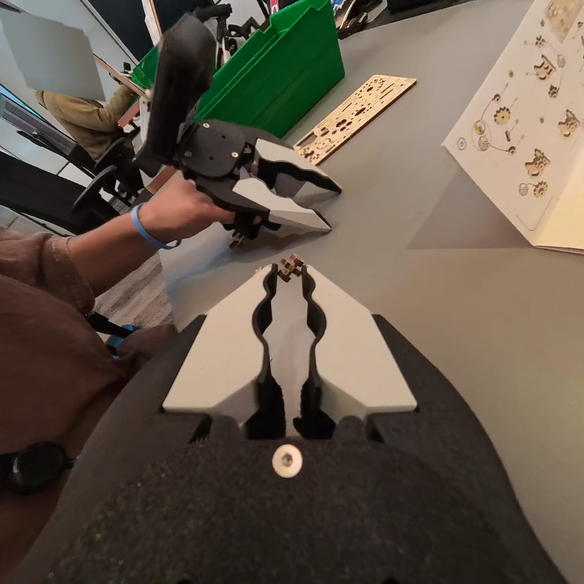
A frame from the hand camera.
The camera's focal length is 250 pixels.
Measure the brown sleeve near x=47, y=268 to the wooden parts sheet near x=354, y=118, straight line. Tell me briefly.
About 432 millimeters.
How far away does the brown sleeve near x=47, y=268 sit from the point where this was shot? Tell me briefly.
The camera is 295 millimeters from the brown sleeve near x=47, y=268.
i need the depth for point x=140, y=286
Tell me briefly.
About 2030 millimeters from the camera.
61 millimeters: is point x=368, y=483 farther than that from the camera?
no
